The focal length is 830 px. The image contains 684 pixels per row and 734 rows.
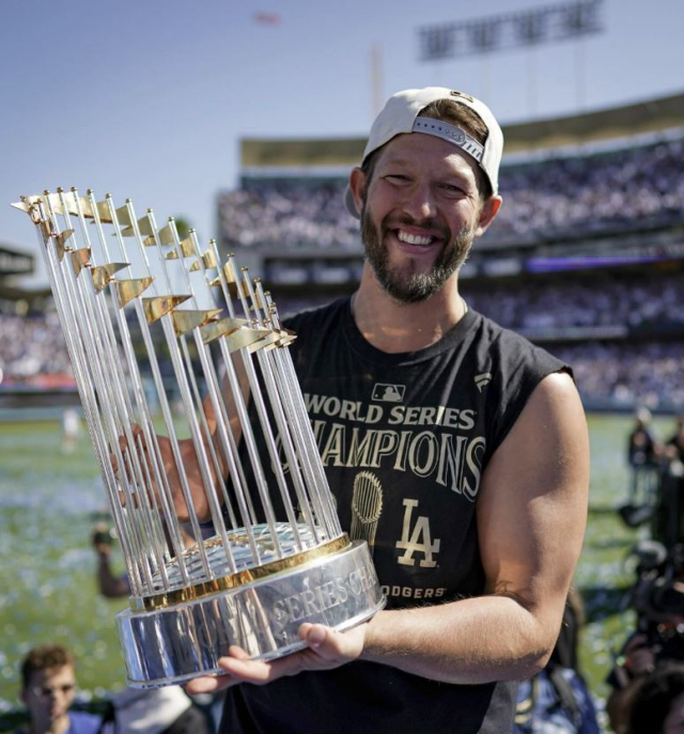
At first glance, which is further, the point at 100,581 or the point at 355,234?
the point at 355,234

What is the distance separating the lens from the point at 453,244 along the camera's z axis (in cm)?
171

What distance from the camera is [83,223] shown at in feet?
4.99

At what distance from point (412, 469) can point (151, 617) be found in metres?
0.59

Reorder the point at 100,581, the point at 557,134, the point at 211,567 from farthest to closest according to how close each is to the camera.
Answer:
the point at 557,134, the point at 100,581, the point at 211,567

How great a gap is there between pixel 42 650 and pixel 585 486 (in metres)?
2.89

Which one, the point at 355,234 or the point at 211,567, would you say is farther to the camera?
the point at 355,234

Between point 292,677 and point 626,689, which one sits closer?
point 292,677

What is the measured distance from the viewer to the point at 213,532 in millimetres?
1812

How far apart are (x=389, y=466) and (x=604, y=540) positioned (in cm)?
887

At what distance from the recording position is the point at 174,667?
1.30 metres

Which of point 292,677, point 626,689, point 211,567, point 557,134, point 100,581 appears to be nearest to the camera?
point 211,567

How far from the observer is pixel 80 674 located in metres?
6.09

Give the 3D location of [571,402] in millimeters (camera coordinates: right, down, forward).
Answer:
(462, 71, 1664)

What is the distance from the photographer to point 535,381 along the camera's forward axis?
1675mm

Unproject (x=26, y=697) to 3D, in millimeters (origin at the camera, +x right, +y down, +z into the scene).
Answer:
(-1363, 1425, 3566)

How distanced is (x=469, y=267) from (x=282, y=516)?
126ft

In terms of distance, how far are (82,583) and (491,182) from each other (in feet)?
26.1

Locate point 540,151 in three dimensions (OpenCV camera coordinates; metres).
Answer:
(10.07, -10.97, 42.00)

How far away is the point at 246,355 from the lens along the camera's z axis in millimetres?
1454

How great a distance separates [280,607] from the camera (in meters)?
1.28

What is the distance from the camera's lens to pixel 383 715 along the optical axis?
5.36 ft

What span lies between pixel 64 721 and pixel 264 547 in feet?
8.49
